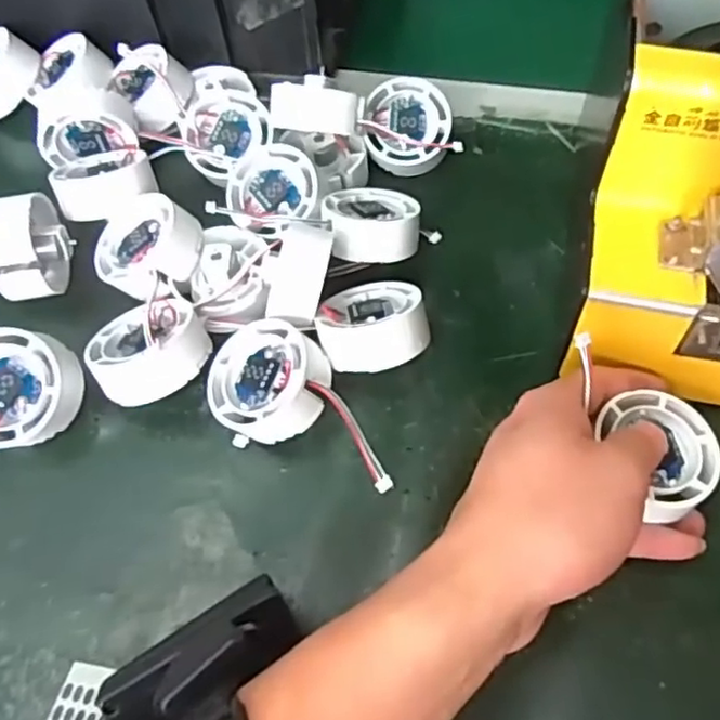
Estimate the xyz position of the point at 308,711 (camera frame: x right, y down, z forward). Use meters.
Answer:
(-0.015, 0.106, 0.227)

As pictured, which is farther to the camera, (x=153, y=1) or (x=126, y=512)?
(x=153, y=1)

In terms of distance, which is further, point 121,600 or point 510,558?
point 121,600

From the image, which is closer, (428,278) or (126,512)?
(126,512)

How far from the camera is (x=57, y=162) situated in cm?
42.9

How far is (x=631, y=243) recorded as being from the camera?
11.82 inches

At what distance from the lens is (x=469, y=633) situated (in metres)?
0.230

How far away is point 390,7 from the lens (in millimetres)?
699

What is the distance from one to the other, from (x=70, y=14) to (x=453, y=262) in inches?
11.74

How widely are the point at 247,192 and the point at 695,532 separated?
28.6 cm

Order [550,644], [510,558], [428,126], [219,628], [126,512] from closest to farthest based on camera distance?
[510,558] → [219,628] → [550,644] → [126,512] → [428,126]

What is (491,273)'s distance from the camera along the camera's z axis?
15.39 inches

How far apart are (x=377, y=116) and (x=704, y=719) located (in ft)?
1.127

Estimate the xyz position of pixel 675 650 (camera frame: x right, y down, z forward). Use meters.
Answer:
(0.130, 0.118, 0.293)

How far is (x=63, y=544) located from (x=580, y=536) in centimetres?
23.3

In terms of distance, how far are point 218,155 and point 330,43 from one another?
139 millimetres

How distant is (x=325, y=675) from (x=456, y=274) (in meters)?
0.224

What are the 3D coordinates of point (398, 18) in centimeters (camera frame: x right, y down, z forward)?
(4.0, -35.3, 70.8)

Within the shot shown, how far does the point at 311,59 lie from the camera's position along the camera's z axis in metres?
0.455

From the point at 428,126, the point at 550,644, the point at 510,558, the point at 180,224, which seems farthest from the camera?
the point at 428,126

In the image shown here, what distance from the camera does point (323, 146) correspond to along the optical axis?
1.364ft

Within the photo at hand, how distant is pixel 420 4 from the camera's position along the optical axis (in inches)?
27.58

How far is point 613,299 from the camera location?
29.1 cm
